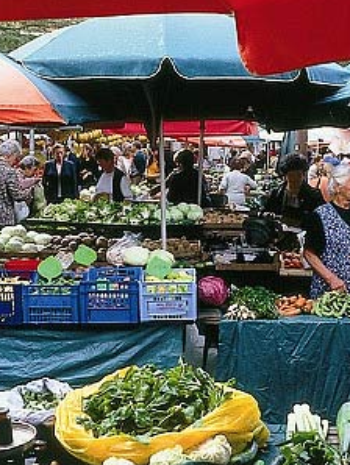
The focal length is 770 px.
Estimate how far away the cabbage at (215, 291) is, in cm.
605.9
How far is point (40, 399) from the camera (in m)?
3.576
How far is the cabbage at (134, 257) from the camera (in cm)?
640.2
